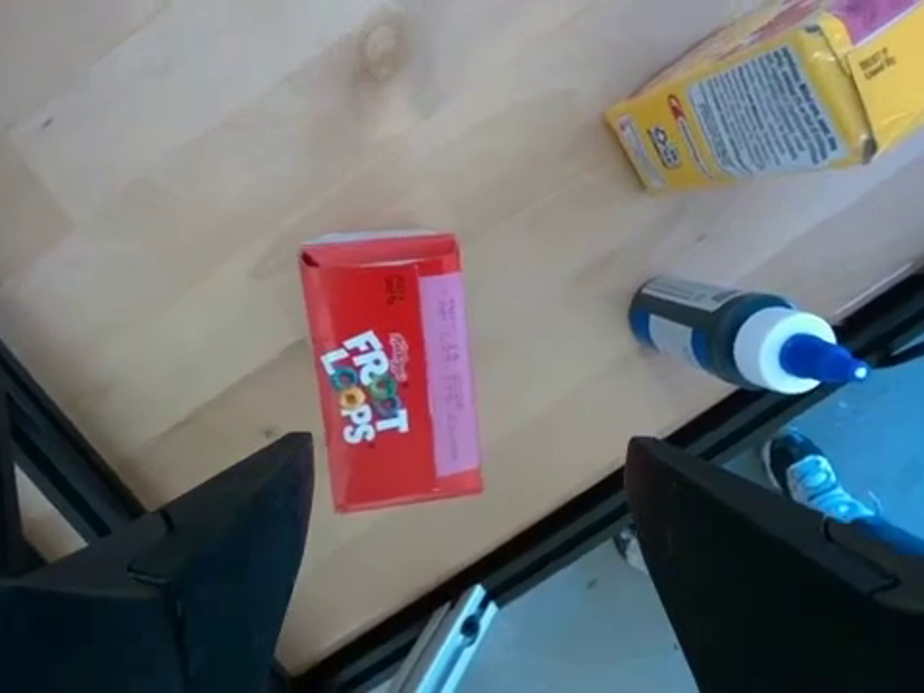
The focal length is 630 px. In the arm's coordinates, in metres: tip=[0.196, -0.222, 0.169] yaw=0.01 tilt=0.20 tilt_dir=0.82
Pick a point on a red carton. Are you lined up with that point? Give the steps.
Red carton: at (389, 372)
Going straight down, the gripper lands at: (421, 383)
Error right in the image ≈ -0.008 m
Error up in the image ≈ 0.003 m
Image right, in the arm's axes = (cos(yaw), sin(yaw)) = (cos(0.01), sin(0.01)) = (1.000, 0.010)
Image up, in the arm's axes = (-sin(yaw), cos(yaw)) = (-0.010, 1.000)
Move = error right × image right + error up × image up = -0.008 × (1.000, 0.010) + 0.003 × (-0.010, 1.000) = (-0.008, 0.003) m
New position = tip + move = (0.196, -0.222) + (-0.008, 0.003) = (0.188, -0.219) m
Distance to move = √((-0.008)² + 0.003²) = 0.009 m
Lined up (within 0.02 m)? 0.009 < 0.02, so yes
